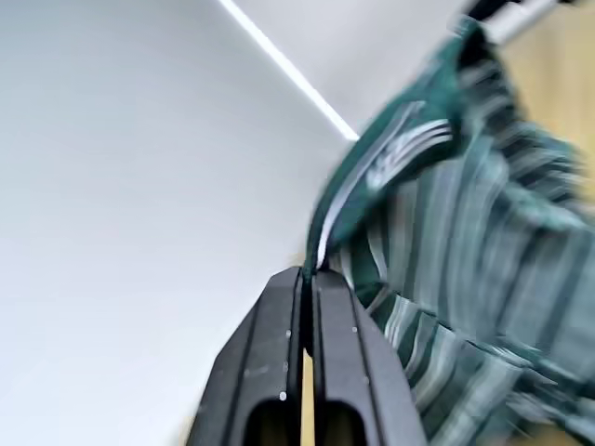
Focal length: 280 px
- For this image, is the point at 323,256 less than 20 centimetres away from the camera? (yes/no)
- yes
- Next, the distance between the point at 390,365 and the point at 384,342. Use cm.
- 0.5 centimetres
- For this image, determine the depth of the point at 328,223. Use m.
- 0.090 metres
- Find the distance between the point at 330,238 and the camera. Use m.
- 0.092 metres
